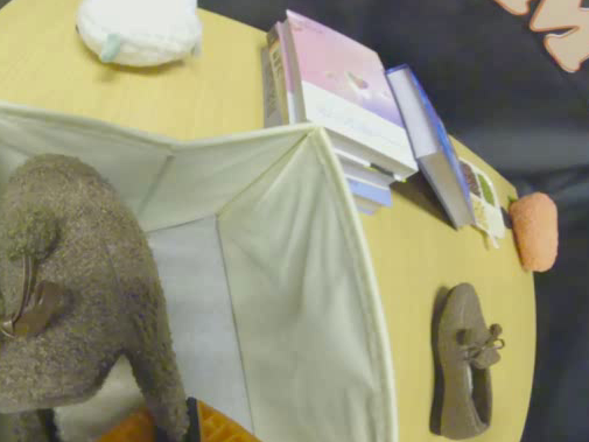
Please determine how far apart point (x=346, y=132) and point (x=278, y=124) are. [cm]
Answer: Approximately 8.0 cm
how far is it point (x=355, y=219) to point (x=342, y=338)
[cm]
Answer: Approximately 7.4 cm
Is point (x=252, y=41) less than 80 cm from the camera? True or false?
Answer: True
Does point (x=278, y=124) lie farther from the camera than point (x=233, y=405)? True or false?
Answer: True
